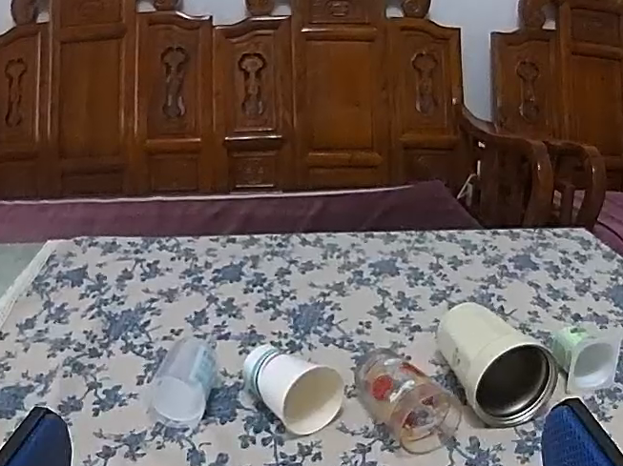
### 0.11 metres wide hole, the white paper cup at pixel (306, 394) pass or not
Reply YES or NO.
YES.

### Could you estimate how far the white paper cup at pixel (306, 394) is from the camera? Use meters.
0.529 metres or so.

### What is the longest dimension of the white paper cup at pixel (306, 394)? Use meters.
Roughly 0.098 metres.

